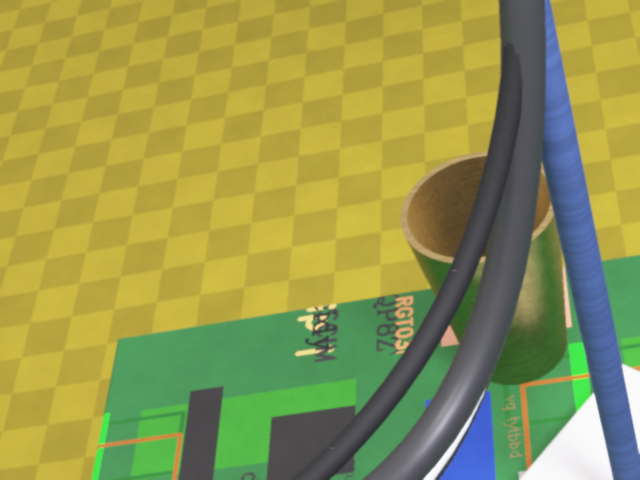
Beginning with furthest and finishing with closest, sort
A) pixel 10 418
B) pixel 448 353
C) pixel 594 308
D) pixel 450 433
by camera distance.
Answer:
pixel 10 418 → pixel 448 353 → pixel 594 308 → pixel 450 433

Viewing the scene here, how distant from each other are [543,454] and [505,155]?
0.224m

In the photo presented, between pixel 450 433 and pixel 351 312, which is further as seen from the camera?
pixel 351 312

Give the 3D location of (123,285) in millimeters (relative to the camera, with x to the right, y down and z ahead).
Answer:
(-254, 59, 1800)

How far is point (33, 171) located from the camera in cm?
203.2

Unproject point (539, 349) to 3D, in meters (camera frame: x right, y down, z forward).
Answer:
(0.098, 0.049, 0.623)

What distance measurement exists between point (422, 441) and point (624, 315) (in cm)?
25.4

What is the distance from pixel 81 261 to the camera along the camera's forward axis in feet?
6.095

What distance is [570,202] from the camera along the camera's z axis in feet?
1.430

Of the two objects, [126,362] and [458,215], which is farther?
[126,362]

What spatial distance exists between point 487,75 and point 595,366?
1.440 metres

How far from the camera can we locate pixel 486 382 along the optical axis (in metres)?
0.432

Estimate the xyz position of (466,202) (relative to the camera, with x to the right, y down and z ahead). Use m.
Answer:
(0.066, -0.017, 0.630)

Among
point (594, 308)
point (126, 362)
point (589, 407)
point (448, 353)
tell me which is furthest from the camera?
point (126, 362)

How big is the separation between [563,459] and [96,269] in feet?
4.314

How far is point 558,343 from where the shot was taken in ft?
2.075

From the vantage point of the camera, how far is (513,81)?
39.5 cm

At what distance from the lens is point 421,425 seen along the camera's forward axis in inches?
16.86

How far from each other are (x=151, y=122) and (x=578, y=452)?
1.517 m

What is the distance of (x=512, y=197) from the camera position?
41.4 centimetres

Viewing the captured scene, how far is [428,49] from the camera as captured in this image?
1.978 meters

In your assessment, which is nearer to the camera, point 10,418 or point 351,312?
point 351,312

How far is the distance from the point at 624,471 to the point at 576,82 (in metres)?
1.357
